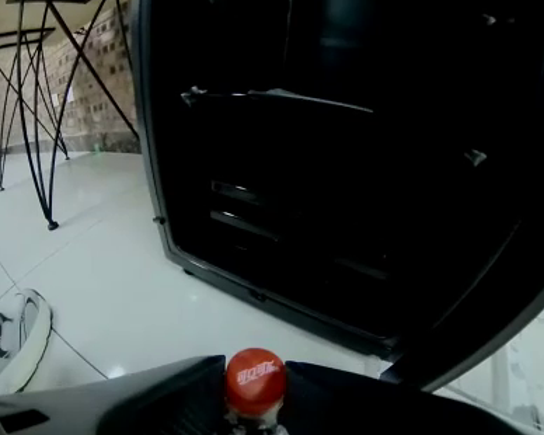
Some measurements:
dist the floor @ 122,298 to the point at 66,282?

around 14.4 centimetres

What is the depth value of the floor @ 122,298?

around 27.1 centimetres

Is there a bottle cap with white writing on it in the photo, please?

Yes, there is.

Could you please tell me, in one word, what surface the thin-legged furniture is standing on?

Floor

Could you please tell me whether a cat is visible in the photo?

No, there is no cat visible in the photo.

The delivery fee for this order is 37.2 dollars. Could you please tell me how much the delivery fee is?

37.2 dollars

How far off is the point at 258,358 from whoever took this picture?

around 8.8 centimetres

